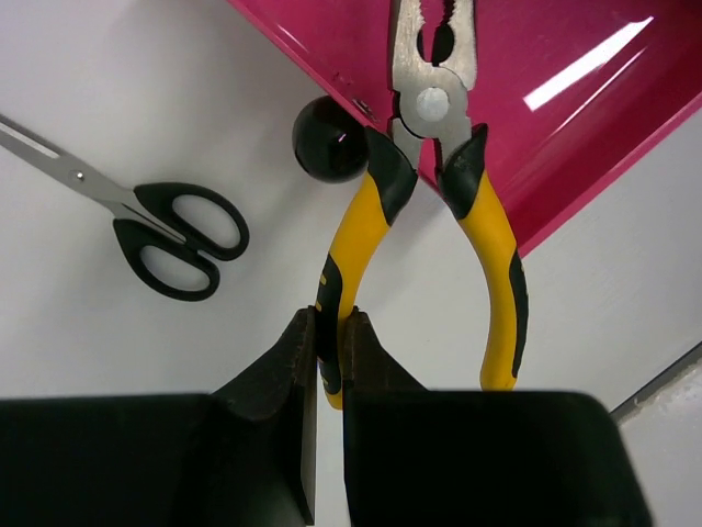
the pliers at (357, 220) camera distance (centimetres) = 12.7
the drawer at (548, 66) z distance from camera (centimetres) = 21.5
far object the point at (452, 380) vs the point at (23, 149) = point at (452, 380)
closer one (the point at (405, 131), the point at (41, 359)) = point at (405, 131)
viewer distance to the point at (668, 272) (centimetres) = 30.0
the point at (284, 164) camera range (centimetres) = 22.5
